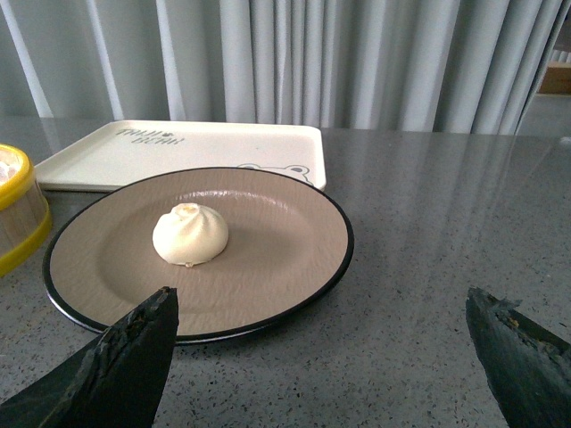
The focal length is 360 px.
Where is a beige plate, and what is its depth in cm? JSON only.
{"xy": [288, 251], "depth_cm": 29.0}
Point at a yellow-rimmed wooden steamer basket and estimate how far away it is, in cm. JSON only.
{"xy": [24, 209], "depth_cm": 31.5}
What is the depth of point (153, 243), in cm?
30.0
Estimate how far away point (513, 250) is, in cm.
34.3
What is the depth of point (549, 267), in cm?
32.0
